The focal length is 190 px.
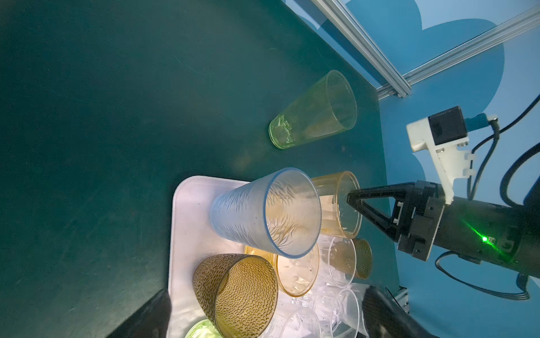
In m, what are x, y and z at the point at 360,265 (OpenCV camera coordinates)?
(0.183, 0.184, 0.377)

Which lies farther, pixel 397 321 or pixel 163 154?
pixel 163 154

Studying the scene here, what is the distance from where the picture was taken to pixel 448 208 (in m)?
0.199

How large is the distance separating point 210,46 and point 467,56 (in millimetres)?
782

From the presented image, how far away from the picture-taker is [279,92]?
1.371 feet

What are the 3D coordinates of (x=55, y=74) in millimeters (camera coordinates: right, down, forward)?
(-220, -90, 200)

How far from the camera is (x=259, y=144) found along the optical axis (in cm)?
35.5

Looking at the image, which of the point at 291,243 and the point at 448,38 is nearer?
the point at 291,243

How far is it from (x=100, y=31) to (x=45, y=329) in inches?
11.57

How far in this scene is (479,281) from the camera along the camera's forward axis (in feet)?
1.831

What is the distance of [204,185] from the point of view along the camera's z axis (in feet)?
0.892

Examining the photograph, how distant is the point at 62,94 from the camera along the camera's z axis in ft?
0.655

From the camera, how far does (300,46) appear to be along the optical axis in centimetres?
50.3

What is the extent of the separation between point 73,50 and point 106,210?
0.166 meters

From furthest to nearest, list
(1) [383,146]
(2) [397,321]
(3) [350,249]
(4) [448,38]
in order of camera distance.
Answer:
(1) [383,146] → (4) [448,38] → (3) [350,249] → (2) [397,321]

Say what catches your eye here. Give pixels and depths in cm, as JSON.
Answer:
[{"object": "tall green tumbler", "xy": [313, 113], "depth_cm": 29.1}]

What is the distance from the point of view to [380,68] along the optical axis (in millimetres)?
656

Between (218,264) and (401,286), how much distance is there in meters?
0.795
